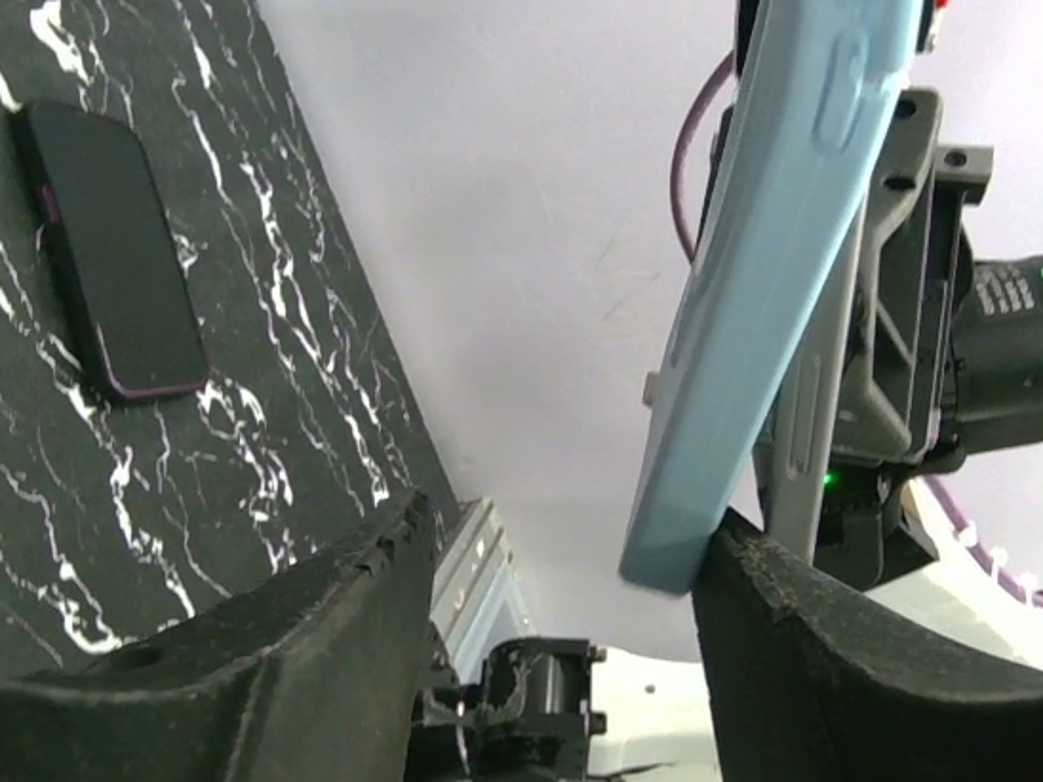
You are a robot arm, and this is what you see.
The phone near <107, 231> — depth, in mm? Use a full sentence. The estimated depth of the phone near <107, 231> from the camera is 409 mm.
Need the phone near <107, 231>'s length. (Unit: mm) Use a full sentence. End to end, the phone near <107, 231> spans about 151 mm.
